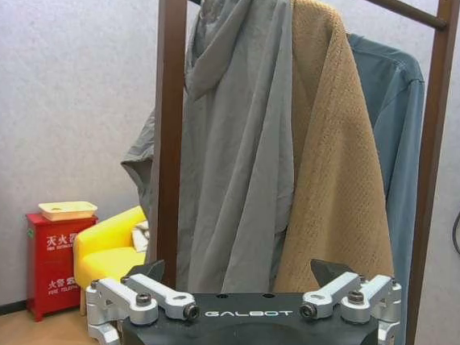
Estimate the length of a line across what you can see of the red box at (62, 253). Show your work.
True span: about 48.6 cm
Edges: (62, 221), (62, 309)
Span in the image = 309 - 221 = 88 px
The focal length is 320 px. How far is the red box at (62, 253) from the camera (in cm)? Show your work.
Depth = focal length * true span / span in the image = 320 * 48.6 / 88 = 176.7 cm
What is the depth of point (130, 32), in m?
2.177
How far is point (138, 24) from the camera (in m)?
2.210
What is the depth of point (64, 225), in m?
1.689
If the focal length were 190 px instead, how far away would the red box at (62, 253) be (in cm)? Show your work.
Depth = focal length * true span / span in the image = 190 * 48.6 / 88 = 104.9 cm
